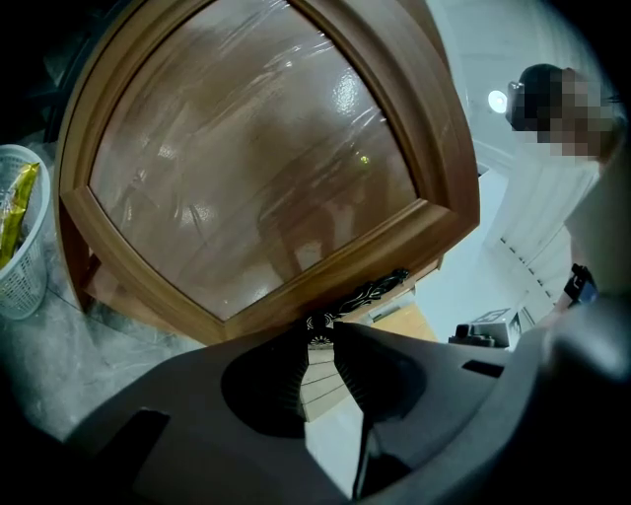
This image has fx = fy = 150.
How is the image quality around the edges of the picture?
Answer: The edges and corners are dark, with a wide-angle distortion bending the view.
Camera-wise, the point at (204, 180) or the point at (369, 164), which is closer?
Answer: Looks like the point at (204, 180).
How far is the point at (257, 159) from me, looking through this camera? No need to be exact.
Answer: About 9 cm from the camera.
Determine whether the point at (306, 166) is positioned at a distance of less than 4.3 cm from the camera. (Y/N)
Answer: N
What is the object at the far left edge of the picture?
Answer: A white plastic basket
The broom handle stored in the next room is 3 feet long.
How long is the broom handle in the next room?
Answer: 3 feet
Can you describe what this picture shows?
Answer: A wide-angle view from a dark gripper shows a wooden-framed surface with a shiny clear covering, a white basket on a grey floor to the left, and a person with a blurred-out face on the right.
